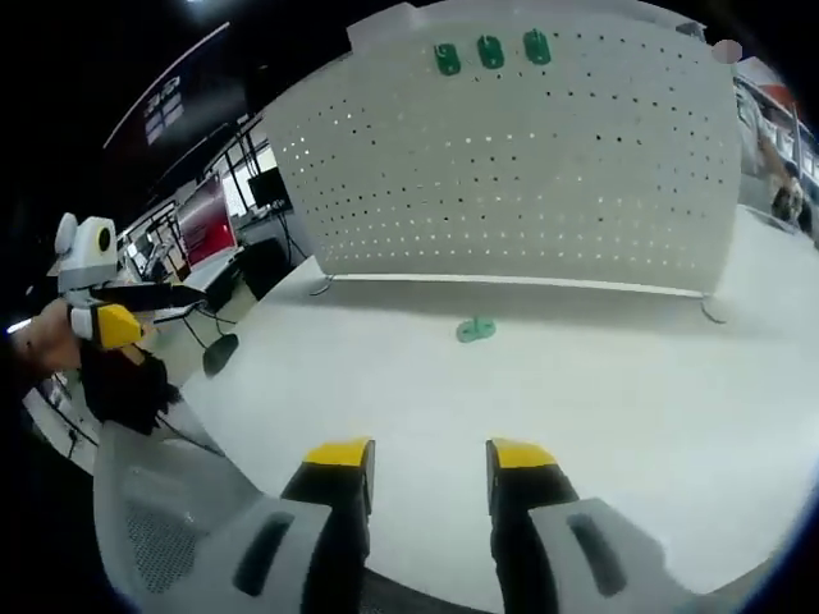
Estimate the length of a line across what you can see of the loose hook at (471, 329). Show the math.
Real size ≈ 4.7 cm
Edges: (455, 333), (494, 324)
Size in the image = √((494 − 455)² + (333 − 324)²) = 40 px
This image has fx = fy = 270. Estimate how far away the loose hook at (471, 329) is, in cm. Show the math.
Distance = focal length × real size / size in the image = 270 × 4.7 / 40 = 31.7 cm
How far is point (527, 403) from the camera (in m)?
0.229
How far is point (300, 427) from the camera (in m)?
0.262
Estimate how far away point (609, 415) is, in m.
0.191
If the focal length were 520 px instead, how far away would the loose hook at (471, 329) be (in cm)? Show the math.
Distance = focal length × real size / size in the image = 520 × 4.7 / 40 = 61.1 cm
